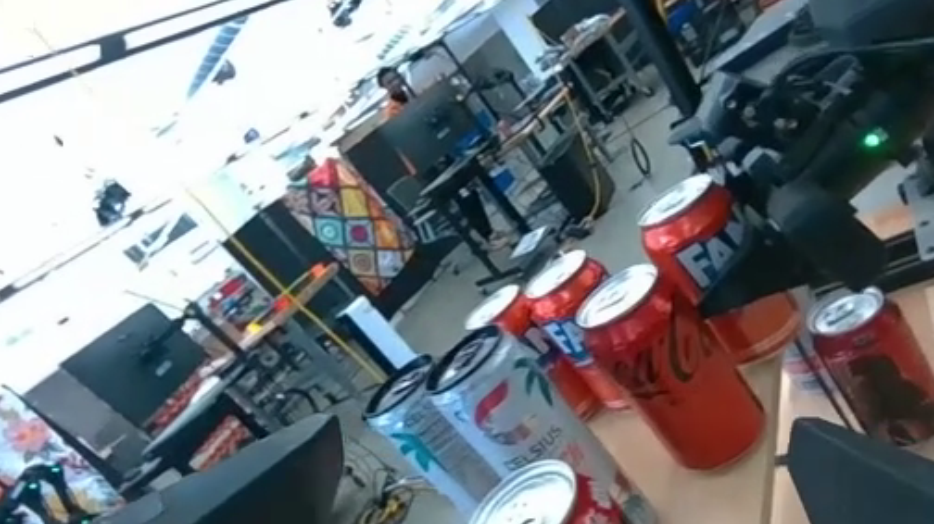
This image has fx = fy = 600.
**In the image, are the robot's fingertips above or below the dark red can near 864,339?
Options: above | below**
below

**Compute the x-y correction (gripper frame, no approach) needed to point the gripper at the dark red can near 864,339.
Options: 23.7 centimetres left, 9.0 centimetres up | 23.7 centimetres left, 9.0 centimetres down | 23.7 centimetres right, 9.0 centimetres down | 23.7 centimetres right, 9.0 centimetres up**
23.7 centimetres right, 9.0 centimetres down

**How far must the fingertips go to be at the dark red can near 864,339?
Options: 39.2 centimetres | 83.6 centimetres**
39.2 centimetres

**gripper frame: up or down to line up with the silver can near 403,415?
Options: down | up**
down

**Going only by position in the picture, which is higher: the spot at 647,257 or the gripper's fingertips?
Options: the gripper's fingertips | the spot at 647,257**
the spot at 647,257

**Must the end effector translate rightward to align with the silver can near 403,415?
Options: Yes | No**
No

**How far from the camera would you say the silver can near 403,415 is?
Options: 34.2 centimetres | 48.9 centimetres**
34.2 centimetres

